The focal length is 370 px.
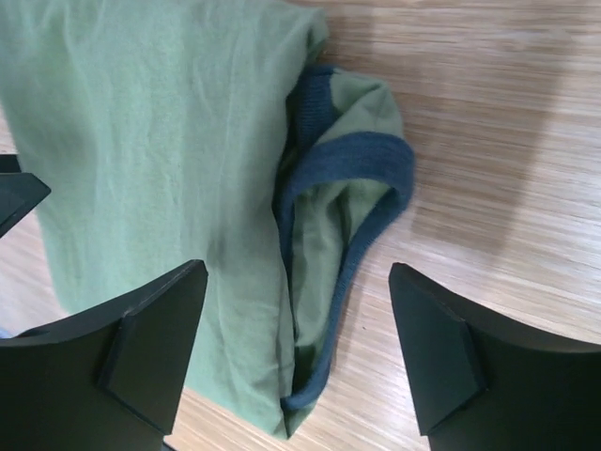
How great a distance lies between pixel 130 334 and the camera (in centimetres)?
8.6

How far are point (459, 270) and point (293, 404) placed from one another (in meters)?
0.122

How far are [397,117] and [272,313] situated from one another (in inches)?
3.96

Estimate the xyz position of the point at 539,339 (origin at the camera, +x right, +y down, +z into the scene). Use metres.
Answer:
(0.048, 0.023, 0.073)

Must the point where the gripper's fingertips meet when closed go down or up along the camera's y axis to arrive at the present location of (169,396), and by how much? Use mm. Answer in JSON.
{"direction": "down", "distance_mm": 35}

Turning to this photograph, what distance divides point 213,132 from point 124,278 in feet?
0.362

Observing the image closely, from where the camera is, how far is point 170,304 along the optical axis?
0.111 metres

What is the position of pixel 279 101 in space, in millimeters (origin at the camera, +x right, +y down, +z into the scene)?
(-8, -44, 132)

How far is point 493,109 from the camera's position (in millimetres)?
129

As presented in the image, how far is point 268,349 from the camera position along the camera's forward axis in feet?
0.587

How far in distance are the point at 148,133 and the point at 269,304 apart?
0.096 m

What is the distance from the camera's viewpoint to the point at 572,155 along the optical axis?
0.123 metres

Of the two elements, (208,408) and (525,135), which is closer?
(525,135)

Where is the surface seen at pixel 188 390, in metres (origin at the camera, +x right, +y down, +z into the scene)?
(-0.107, 0.155, 0.343)

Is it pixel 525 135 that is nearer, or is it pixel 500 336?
pixel 500 336

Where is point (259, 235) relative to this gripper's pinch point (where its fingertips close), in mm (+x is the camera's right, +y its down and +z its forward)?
(-15, -14, 5)

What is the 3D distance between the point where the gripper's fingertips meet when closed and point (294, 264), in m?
0.030

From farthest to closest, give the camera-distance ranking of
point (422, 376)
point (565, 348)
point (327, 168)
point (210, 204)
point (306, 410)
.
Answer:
point (306, 410), point (210, 204), point (327, 168), point (422, 376), point (565, 348)

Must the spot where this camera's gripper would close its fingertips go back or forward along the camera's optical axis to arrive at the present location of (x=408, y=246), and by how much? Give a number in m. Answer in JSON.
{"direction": "forward", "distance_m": 0.019}

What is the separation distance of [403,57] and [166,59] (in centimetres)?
9.6

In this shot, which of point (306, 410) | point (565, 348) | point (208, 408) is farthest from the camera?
point (208, 408)

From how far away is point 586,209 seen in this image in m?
0.128

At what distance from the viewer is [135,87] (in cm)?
16.5

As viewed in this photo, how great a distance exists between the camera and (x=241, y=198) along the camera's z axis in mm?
147

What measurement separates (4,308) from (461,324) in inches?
25.91

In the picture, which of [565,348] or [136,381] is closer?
[565,348]

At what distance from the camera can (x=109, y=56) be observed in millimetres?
169
